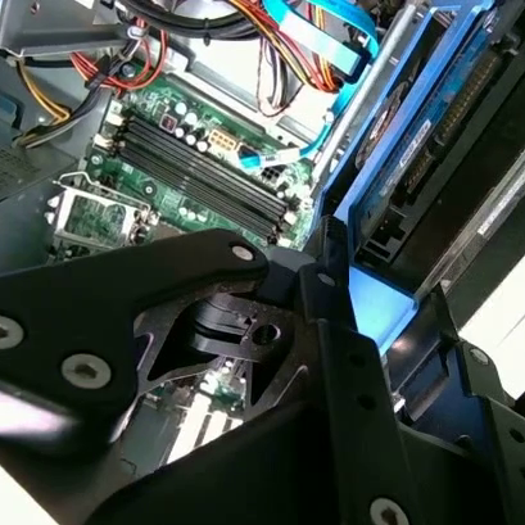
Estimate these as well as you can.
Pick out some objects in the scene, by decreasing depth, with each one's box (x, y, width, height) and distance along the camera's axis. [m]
black RAM module: [117, 116, 169, 121], 0.385 m
green motherboard: [55, 76, 258, 183], 0.361 m

